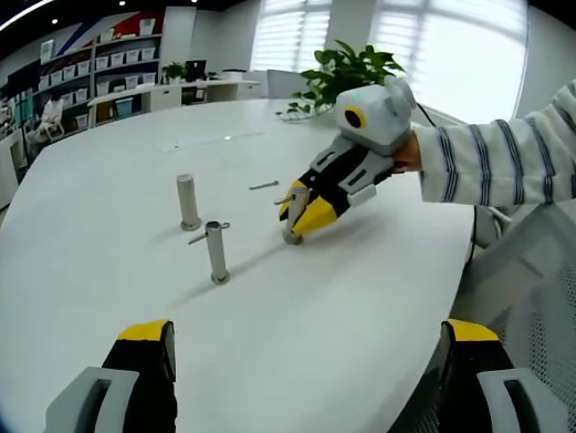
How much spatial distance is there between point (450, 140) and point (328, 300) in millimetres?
234

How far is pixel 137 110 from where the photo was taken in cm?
370.0

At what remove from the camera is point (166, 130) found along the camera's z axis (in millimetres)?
606

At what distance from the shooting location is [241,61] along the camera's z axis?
12.764 ft

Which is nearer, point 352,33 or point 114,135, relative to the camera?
point 114,135

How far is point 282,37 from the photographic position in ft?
9.870

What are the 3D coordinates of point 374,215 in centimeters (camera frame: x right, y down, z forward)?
(13.2, -0.2, 34.3)

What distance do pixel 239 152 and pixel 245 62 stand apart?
14.527 ft

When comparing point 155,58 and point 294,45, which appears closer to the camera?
point 294,45

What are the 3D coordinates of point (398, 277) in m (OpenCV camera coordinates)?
(0.126, 0.069, 0.240)

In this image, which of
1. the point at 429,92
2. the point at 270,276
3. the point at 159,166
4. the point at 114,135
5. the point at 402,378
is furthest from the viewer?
the point at 429,92

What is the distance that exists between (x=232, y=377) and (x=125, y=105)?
5211mm

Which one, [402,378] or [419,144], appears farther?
[419,144]

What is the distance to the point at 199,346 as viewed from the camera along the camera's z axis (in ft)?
0.511

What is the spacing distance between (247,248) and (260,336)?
0.105m

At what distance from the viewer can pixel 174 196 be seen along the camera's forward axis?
323mm

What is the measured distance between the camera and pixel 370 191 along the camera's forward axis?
0.235m

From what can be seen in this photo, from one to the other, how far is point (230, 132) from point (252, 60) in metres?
4.095

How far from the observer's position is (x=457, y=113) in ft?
5.563

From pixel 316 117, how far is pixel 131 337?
996mm

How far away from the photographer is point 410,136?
0.782 ft

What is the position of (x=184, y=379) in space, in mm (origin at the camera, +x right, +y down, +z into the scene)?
(-80, 119, 130)

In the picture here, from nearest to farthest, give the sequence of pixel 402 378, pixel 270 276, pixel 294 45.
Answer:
pixel 402 378 < pixel 270 276 < pixel 294 45
